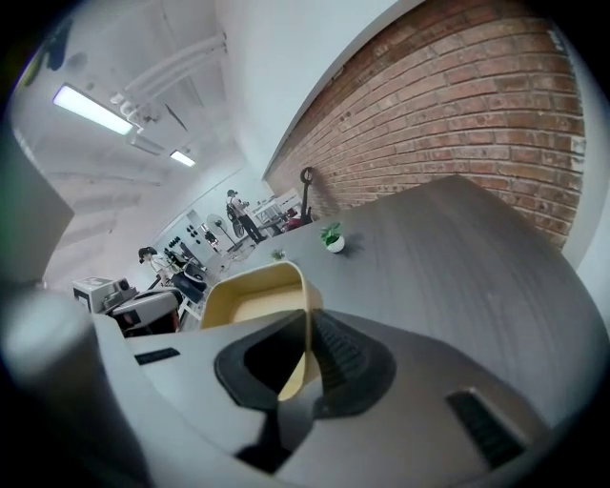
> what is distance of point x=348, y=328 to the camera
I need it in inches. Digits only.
3.0
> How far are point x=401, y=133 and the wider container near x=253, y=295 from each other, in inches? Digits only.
34.3
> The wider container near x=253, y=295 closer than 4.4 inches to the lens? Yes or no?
no
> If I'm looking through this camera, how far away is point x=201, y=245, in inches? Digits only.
178.1
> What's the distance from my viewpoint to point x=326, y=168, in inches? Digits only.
51.7
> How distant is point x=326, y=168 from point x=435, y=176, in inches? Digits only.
38.9
